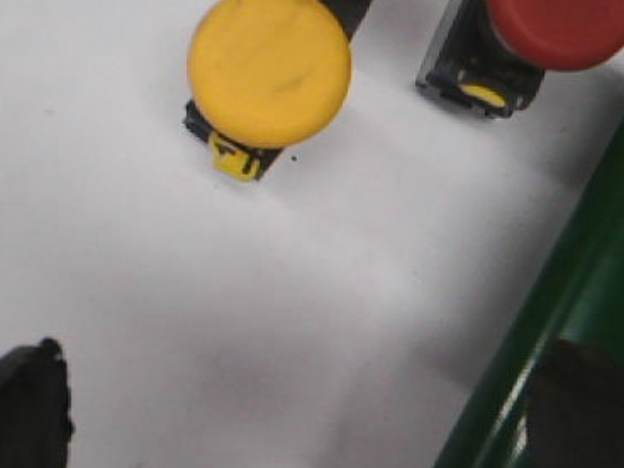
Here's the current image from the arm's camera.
From the lens, the spot at pixel (514,394) is about 20.0 centimeters away.
The spot at pixel (139,146) has a depth from the camera of 25.8 centimeters.
The distance from the camera to the spot at pixel (9,348) is 25.2 centimeters.
